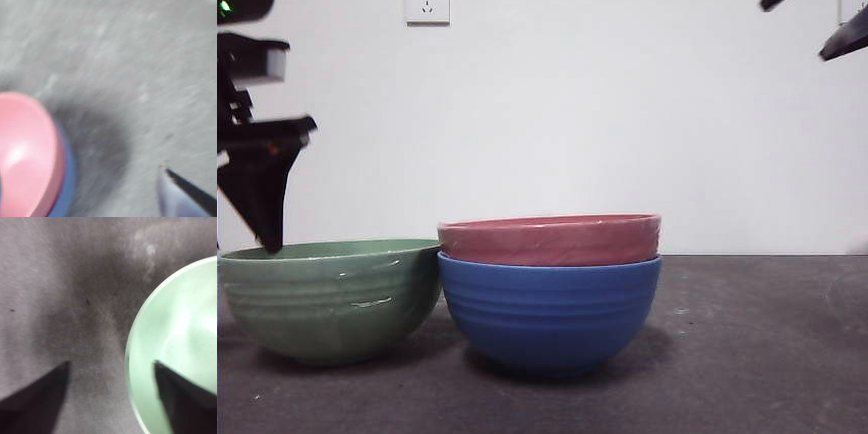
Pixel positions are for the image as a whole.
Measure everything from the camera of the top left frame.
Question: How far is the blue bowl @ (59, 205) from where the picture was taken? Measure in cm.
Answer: 29.8cm

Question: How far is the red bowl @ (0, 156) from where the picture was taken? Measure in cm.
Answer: 37.9cm

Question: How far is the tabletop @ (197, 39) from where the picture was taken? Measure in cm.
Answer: 40.4cm

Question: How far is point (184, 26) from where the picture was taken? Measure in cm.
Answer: 41.8cm

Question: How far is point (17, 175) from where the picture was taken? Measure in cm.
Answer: 37.0cm

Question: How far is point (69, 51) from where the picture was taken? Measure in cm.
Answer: 45.8cm

